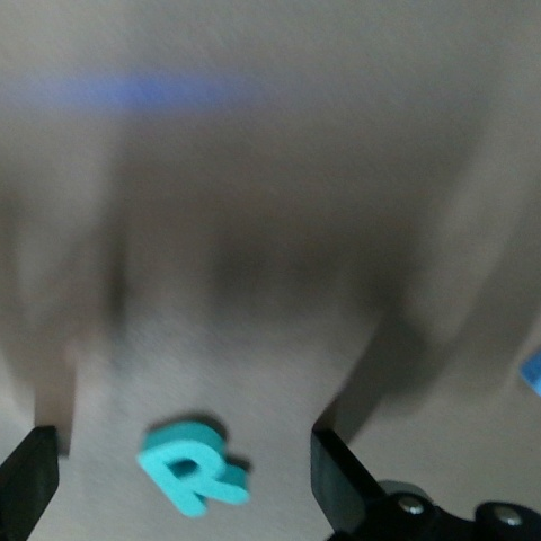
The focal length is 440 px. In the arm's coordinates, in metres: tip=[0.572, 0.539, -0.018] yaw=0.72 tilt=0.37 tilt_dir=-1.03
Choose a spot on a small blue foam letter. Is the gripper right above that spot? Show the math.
Small blue foam letter: pixel (182, 455)
Where the gripper would land: (188, 431)
Error right in the picture ≈ 0.002 m
Error up in the picture ≈ 0.022 m (measured parallel to the ground, though from here the point appears below the landing spot)
Picture right, in the arm's axes = (cos(yaw), sin(yaw)) = (cos(0.72), sin(0.72)) = (0.752, 0.659)
Picture up, in the arm's axes = (-sin(yaw), cos(yaw)) = (-0.659, 0.752)
Move = error right * picture right + error up * picture up = 0.002 * (0.752, 0.659) + 0.022 * (-0.659, 0.752) = (-0.013, 0.018) m
Goal = tip + move = (0.572, 0.539) + (-0.013, 0.018) = (0.559, 0.557) m
Distance to move = sqrt((-0.013)^2 + 0.018^2) = 0.022 m
Lined up (within 0.02 m)? 0.022 >= 0.02, so no
